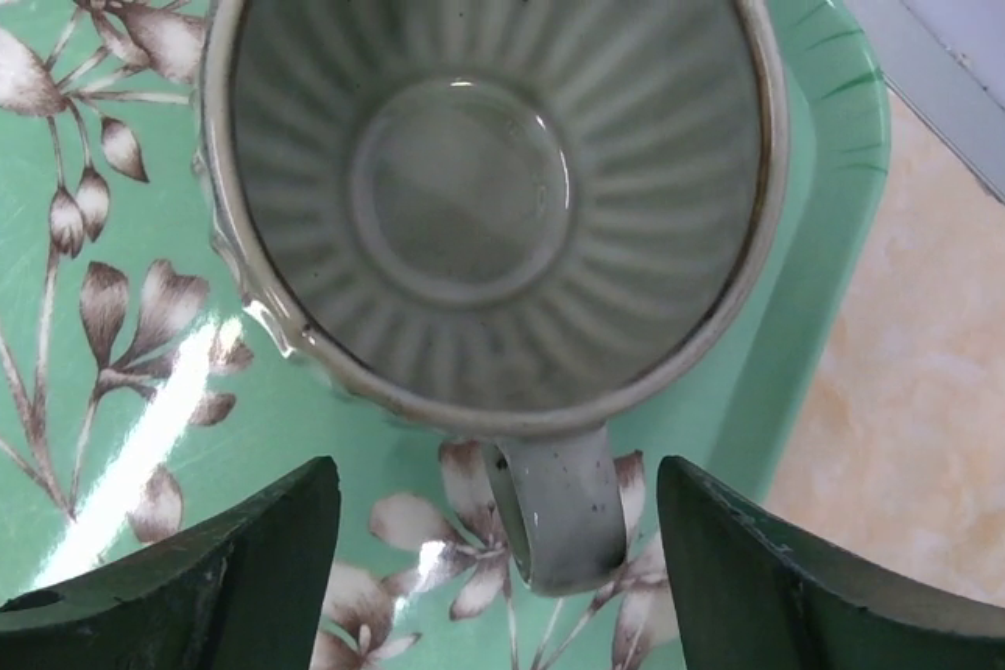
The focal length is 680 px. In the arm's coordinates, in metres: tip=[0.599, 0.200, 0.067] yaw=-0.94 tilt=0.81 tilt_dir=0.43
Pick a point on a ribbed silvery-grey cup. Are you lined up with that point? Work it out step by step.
Ribbed silvery-grey cup: at (494, 164)
Going straight down, the gripper lands at: (498, 471)
Offset right in the picture: about 0.002 m
Offset up in the picture: about 0.070 m
Picture right, in the arm's axes = (cos(yaw), sin(yaw)) = (cos(-0.94), sin(-0.94)) = (0.590, -0.808)
Picture up, in the arm's axes = (-sin(yaw), cos(yaw)) = (0.808, 0.590)
Move = offset right * picture right + offset up * picture up = 0.002 * (0.590, -0.808) + 0.070 * (0.808, 0.590) = (0.058, 0.040) m
Target = tip + move = (0.599, 0.200) + (0.058, 0.040) = (0.657, 0.240) m
Length of the move = sqrt(0.058^2 + 0.040^2) = 0.070 m
Lined up (within 0.02 m)? 0.070 >= 0.02, so no
